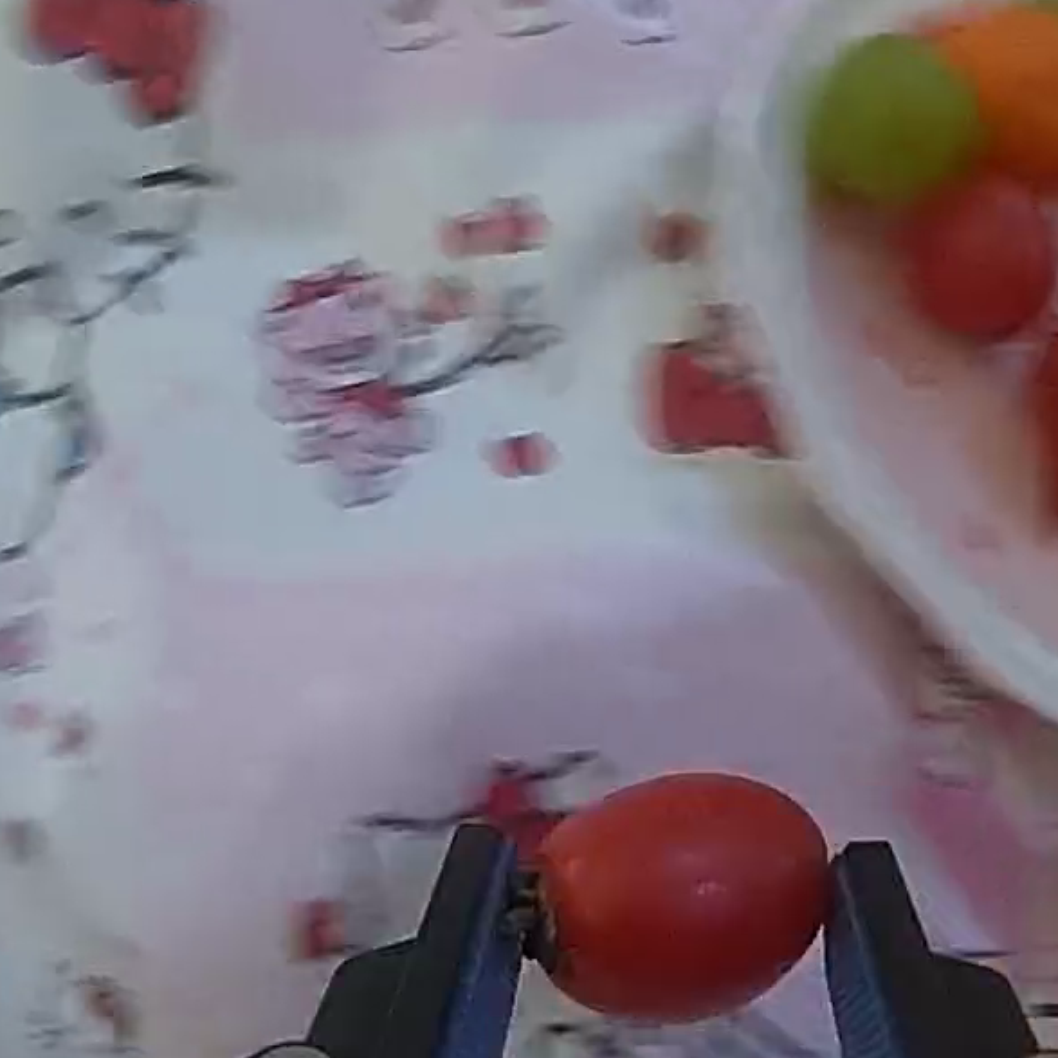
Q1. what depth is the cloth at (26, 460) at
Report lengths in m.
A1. About 0.166 m

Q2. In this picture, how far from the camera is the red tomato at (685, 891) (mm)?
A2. About 109 mm

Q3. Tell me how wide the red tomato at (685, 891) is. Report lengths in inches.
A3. About 1.2 in

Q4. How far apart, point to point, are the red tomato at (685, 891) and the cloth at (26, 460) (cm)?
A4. About 13.6 cm

